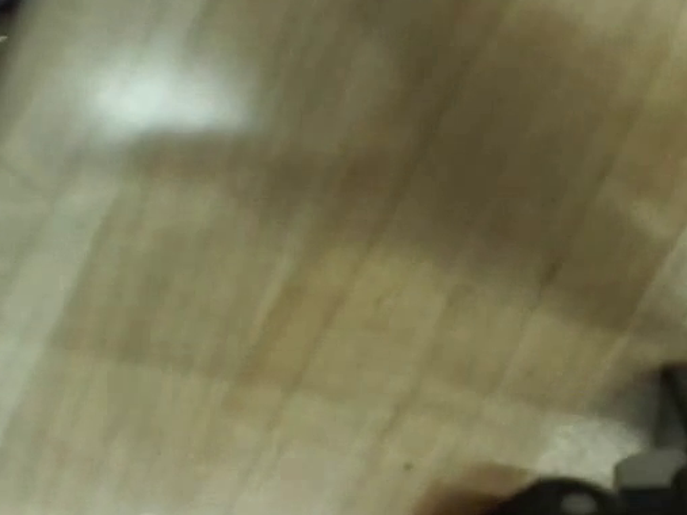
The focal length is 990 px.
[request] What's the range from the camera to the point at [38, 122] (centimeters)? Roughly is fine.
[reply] 15 cm
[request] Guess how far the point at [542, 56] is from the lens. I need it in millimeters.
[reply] 145 mm
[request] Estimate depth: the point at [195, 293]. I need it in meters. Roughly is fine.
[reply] 0.16 m
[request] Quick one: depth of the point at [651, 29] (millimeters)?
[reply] 144 mm
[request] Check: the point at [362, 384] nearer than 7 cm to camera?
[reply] no
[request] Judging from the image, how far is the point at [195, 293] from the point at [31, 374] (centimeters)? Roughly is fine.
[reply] 3 cm
